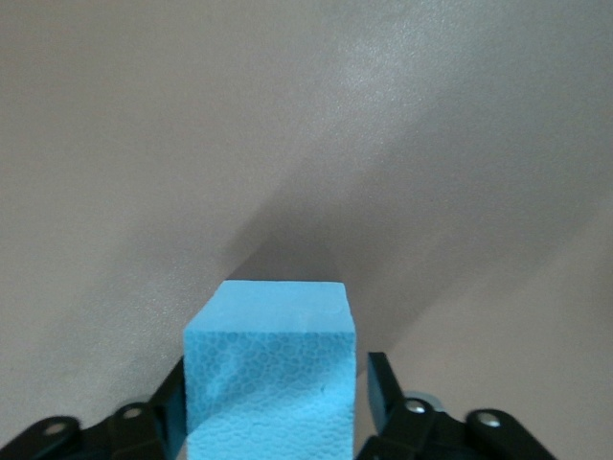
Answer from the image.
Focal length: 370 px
How far is the spot at (405, 390) to the blue block at (270, 369)?

~10.0 centimetres.

Would you say the blue block at (270, 369) lies more than 26 centimetres from where the camera is?

No.

So how far away from us is the spot at (47, 15) in this picture?

~16.9 centimetres.

how far away is the spot at (107, 171) from the camera in this shot

~17.8 centimetres.

Which is closer to where the photo was taken from, the spot at (346, 203) or the spot at (284, 368)?

The spot at (284, 368).

Distance between the spot at (47, 15) and the spot at (581, 39) please

~24.4 centimetres.

